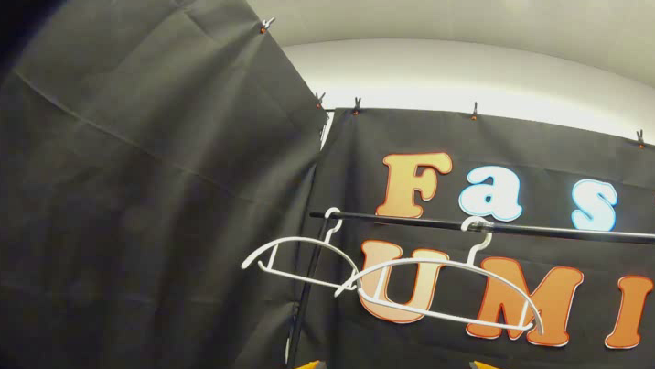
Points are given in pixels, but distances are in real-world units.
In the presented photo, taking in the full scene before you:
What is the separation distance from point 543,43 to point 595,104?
740 millimetres

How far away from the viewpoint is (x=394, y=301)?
34.72 inches

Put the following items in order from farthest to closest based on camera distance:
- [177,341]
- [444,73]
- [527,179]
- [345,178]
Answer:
[444,73] → [345,178] → [527,179] → [177,341]

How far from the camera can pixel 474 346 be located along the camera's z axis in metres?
0.696

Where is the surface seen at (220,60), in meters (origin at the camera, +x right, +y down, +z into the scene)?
(-0.341, -0.422, 0.769)

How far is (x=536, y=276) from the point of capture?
0.683m

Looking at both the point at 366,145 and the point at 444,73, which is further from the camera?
the point at 444,73

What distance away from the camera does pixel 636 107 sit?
3.708 ft

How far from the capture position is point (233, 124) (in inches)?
33.86

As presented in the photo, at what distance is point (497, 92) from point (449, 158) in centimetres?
110.4

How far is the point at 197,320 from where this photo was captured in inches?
26.97

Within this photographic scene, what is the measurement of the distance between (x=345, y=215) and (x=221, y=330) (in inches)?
22.54

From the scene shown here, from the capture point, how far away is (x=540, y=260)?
701 mm

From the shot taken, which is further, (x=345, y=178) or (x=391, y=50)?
(x=391, y=50)

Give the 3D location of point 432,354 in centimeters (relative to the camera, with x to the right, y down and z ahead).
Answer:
(31.2, 62.3, 74.9)

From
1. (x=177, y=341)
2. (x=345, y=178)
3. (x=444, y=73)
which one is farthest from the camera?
(x=444, y=73)

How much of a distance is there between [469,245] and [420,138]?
1.765 ft

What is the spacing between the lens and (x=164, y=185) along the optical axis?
64.2 centimetres

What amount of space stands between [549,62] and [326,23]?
1.924 meters

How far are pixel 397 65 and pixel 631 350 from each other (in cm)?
250.9

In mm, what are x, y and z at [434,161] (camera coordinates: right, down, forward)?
(399, -106, 1048)

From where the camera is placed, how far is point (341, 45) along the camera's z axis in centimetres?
258.3

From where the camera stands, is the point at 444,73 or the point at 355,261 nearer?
the point at 355,261
